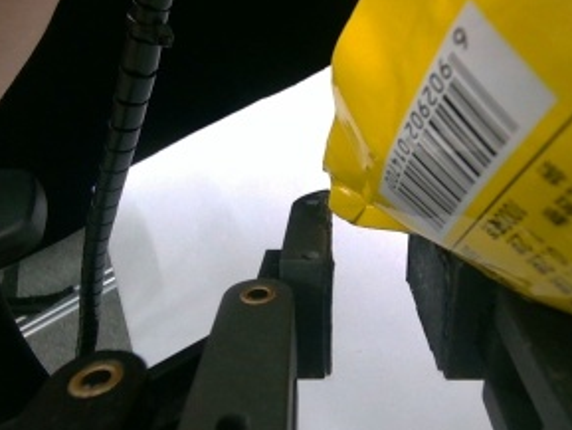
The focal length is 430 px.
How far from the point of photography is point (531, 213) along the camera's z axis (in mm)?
53

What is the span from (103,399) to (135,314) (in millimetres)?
266

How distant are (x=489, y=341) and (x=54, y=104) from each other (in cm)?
108.2

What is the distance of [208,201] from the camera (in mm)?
363

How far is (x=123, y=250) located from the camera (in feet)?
1.165

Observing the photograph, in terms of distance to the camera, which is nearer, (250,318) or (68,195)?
(250,318)

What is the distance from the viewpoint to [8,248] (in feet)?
0.902

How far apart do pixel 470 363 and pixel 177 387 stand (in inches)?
2.11

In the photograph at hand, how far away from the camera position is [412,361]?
8.92 inches

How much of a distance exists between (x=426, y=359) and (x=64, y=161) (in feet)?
3.486

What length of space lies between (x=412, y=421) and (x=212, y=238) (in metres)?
0.190

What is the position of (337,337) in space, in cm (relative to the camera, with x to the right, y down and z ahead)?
(3.1, 7.2, 25.1)

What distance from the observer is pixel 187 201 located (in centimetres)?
37.1

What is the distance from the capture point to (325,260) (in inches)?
3.15

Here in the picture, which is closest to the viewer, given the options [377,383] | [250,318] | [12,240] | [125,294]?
[250,318]

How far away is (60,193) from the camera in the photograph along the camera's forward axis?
1.143 metres

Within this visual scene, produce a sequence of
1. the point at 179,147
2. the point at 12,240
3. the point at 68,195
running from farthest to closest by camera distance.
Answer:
the point at 68,195
the point at 179,147
the point at 12,240

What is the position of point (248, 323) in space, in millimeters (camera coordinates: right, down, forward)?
(-6, 17, 67)

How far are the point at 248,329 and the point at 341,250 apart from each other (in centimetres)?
22.8

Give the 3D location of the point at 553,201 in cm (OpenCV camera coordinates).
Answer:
(3.3, -0.2, 4.9)

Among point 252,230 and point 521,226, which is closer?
point 521,226

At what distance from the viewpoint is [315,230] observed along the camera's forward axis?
0.294 feet

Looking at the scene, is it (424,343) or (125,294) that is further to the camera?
(125,294)
